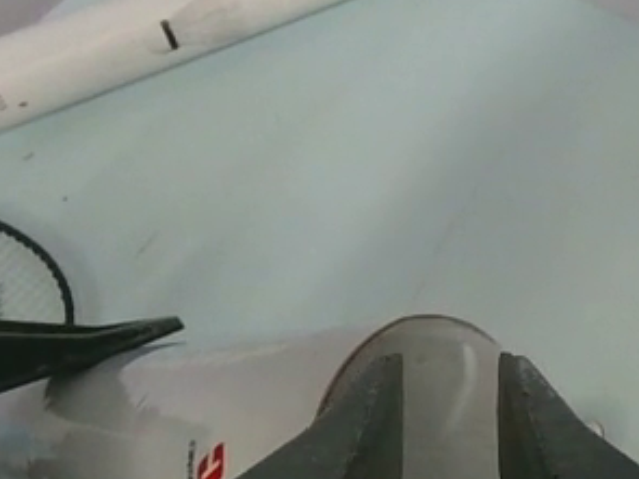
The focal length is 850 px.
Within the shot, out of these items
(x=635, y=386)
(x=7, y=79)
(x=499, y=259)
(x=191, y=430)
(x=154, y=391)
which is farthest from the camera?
(x=7, y=79)

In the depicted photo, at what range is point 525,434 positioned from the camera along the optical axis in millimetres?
100

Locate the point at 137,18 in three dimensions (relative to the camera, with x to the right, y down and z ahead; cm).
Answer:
(-14.0, -17.3, 70.3)

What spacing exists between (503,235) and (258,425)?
0.470 meters

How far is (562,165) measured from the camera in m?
0.635

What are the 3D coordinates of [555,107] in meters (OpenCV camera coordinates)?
(0.189, -0.106, 0.664)

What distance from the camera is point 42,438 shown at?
28.2 cm

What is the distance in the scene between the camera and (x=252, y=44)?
2.451 feet

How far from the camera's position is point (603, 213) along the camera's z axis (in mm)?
608

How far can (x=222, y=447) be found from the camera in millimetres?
176

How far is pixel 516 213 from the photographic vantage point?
62.1 centimetres

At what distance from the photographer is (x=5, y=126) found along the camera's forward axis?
72.7 cm

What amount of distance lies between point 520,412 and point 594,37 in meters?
0.649

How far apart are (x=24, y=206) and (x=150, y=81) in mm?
145

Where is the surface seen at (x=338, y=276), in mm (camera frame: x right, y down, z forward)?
(16, 27, 620)

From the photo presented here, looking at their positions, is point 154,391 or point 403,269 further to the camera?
point 403,269

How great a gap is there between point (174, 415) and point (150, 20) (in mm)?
550

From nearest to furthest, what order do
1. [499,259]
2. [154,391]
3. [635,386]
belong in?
[154,391] → [635,386] → [499,259]

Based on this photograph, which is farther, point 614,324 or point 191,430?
point 614,324

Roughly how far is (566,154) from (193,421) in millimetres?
507

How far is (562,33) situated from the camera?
2.297 ft

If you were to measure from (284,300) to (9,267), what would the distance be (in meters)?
0.208
